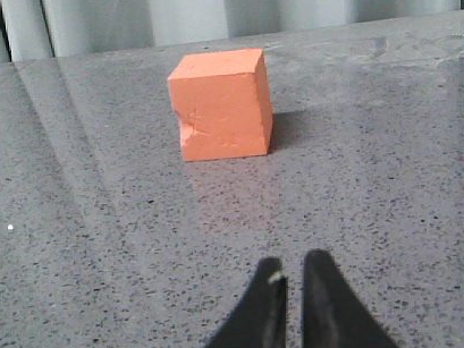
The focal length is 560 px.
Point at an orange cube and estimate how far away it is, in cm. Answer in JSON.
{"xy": [218, 88], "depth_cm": 36.9}
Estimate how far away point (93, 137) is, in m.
0.456
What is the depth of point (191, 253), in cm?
28.9
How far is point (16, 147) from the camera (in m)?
0.453
